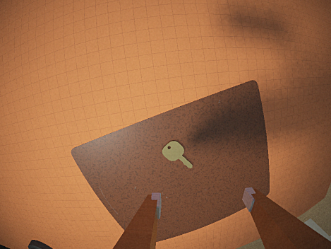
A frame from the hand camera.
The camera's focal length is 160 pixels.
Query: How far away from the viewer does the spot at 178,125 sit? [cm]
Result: Its depth is about 19.2 cm.
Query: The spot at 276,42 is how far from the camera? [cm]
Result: It's 17.5 cm away.
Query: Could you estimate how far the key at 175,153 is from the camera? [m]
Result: The key at 175,153 sits about 0.197 m away.
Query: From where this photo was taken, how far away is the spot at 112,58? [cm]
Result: It's about 16.5 cm away.
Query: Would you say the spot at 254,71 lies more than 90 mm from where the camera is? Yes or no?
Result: Yes
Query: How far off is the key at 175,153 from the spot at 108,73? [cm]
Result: Roughly 12.1 cm.
